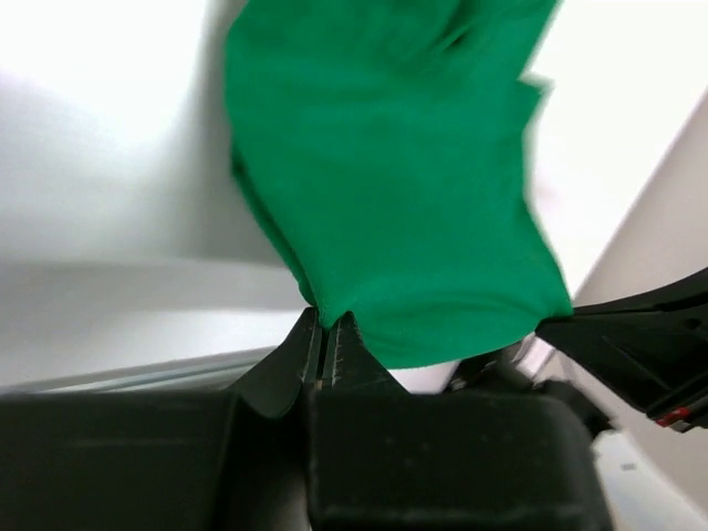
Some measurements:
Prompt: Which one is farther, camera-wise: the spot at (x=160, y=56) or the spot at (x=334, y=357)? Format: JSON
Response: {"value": "spot at (x=160, y=56)"}

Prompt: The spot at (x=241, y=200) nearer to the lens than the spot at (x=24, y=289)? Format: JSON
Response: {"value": false}

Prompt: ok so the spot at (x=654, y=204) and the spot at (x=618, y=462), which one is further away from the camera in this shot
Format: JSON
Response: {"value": "spot at (x=654, y=204)"}

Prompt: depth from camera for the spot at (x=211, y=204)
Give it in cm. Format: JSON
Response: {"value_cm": 19.3}

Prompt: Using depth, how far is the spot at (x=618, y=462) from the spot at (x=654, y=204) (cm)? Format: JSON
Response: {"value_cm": 41.5}

